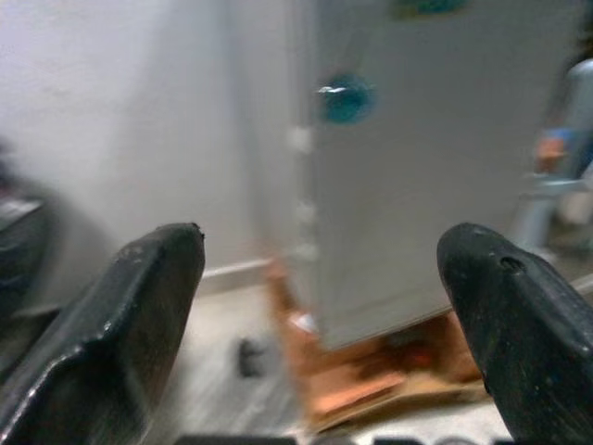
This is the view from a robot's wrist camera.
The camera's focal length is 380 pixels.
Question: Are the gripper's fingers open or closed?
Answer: Wide open

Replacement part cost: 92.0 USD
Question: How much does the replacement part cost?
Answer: The replacement part costs 92.0 USD.

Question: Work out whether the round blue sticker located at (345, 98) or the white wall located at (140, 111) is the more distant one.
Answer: white wall

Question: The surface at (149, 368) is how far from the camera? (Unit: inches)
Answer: 2.7

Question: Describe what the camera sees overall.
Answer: Two dark gripper fingers frame a blurry indoor view of a tall grey panel or cabinet with a round teal item on it, in front of a pale wall. Beneath the panel is an orange-brown structure, and there is some unclear clutter at the left and right edges.

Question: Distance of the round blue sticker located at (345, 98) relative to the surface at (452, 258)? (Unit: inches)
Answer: 16.3

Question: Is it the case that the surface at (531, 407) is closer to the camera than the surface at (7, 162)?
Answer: Yes.

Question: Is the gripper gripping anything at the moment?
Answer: No, there is nothing held between its fingers.

